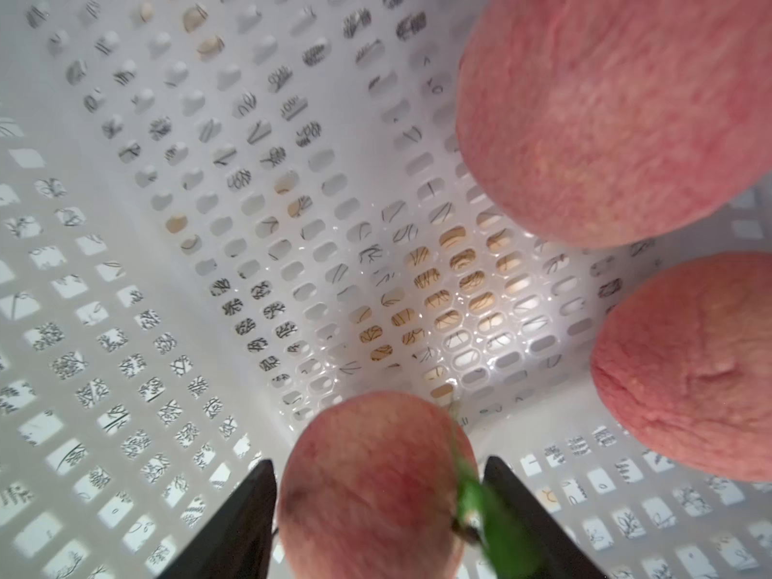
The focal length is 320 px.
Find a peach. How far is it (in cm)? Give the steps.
Location: (366, 495)
Edges: (281, 485), (456, 485)
Size in pixels = 456 - 281 = 175 px
Real size ~ 4.8 cm
Depth = focal length * real size / size in pixels = 320 * 4.8 / 175 = 8.8 cm
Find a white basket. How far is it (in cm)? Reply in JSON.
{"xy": [347, 83], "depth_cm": 11.6}
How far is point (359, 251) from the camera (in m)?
0.133
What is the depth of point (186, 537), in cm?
11.3
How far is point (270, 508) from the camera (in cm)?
9.1
